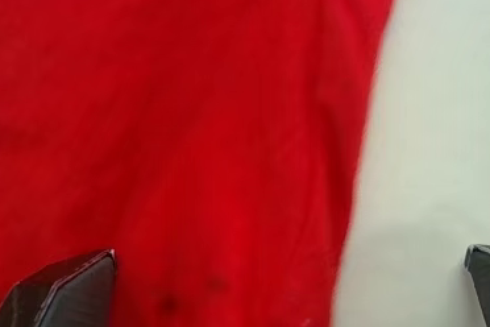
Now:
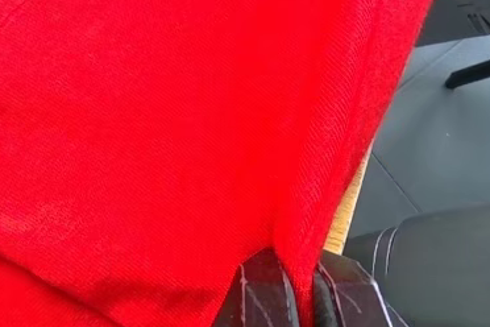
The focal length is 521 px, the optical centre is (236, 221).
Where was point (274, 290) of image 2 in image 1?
on the gripper
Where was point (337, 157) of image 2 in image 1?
moved
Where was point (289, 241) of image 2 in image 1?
moved
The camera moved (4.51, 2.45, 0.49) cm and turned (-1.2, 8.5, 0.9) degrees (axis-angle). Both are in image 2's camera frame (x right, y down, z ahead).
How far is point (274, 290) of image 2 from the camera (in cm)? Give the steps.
In image 1: it moves with the camera, so can't triangulate
Depth by eye ≈ 7.4 cm
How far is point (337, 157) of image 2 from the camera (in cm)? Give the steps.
In image 1: it moved, so can't triangulate
Depth by eye ≈ 8.2 cm
